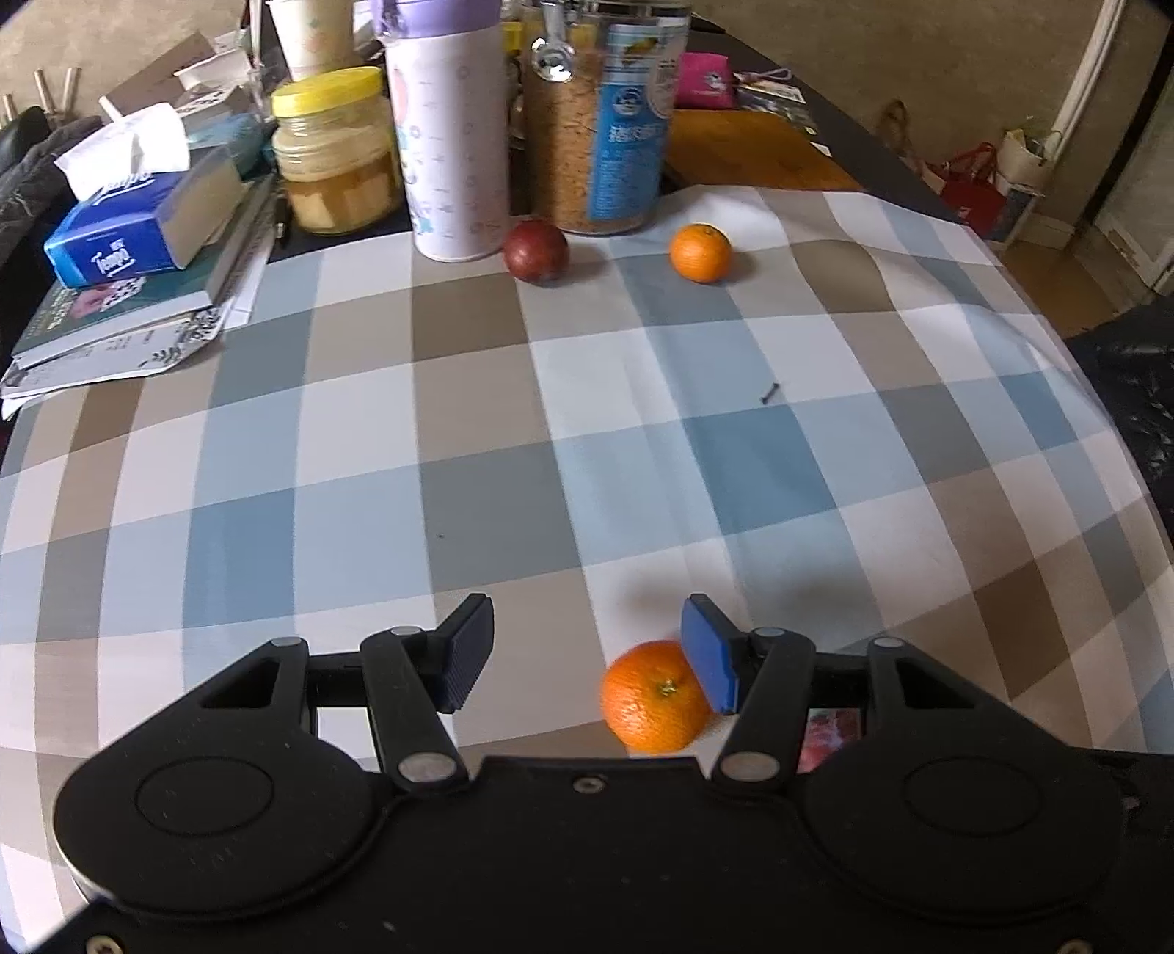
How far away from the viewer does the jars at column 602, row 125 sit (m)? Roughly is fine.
Looks like 0.26 meters.
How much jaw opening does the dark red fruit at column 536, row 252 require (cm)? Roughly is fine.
Best guess: 4 centimeters.
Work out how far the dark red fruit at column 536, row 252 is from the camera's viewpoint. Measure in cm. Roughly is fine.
Approximately 29 centimeters.
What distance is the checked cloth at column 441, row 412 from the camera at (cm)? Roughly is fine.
About 26 centimeters.
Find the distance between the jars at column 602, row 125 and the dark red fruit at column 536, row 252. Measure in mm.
85 millimeters or so.
